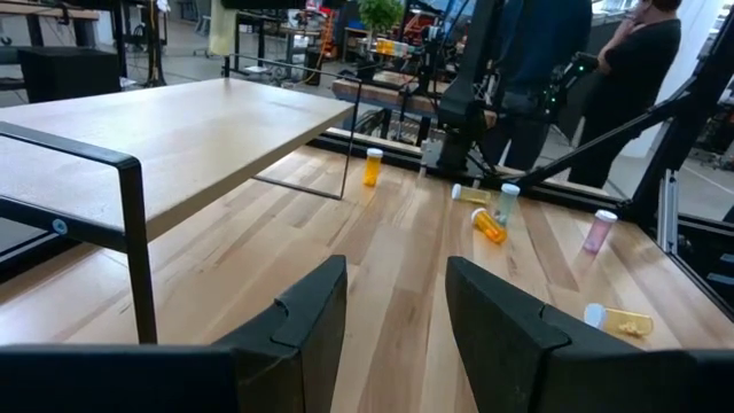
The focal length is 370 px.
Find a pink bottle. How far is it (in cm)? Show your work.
Position in the image: (604, 219)
Opposite edges: (589, 250), (608, 212)
Size in the image = sqrt((608 - 589)^2 + (250 - 212)^2) = 42 px
True size ≈ 6.3 cm
Depth = focal length * true size / size in the image = 370 * 6.3 / 42 = 55.5 cm
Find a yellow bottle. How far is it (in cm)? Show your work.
Position in the image: (373, 153)
Opposite edges: (370, 184), (375, 148)
Size in the image = sqrt((375 - 370)^2 + (184 - 148)^2) = 36 px
True size ≈ 6.2 cm
Depth = focal length * true size / size in the image = 370 * 6.2 / 36 = 63.7 cm
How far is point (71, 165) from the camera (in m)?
0.21
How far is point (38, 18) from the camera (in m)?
2.87
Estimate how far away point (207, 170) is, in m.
0.23
